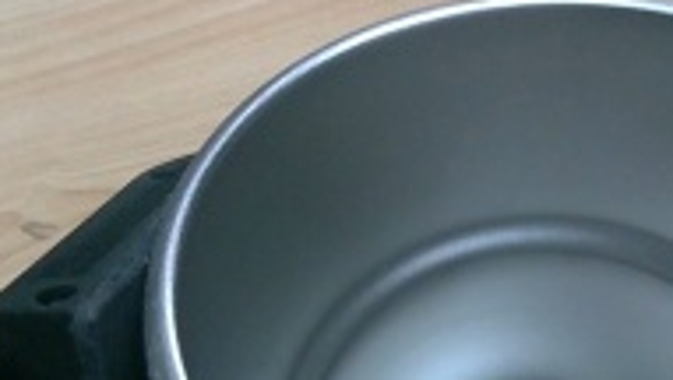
i need the depth for pixel column 89, row 343
(Unit: mm)
Answer:
69 mm
Work out how far pixel column 456, row 82 is from the camera's viewpoint. (Unit: mm)
Answer:
88 mm
What's the distance from my viewpoint to pixel column 498, row 75 (mm)?
Answer:
88 mm
How far is the steel cup located at column 600, row 314 from where the picture was taken (mm)?
Answer:
97 mm
Report the depth value at pixel column 343, row 290. (Unit: mm)
Answer:
92 mm
I'd like the distance from the camera to pixel column 385, row 258. (Unit: mm)
Answer:
94 mm
Does pixel column 132, row 321 sit beyond the 100 mm mark from the camera? Yes or no?
Answer:
no
Along the viewing direction, how far away is pixel column 304, row 357 (mm)?
Answer:
90 mm
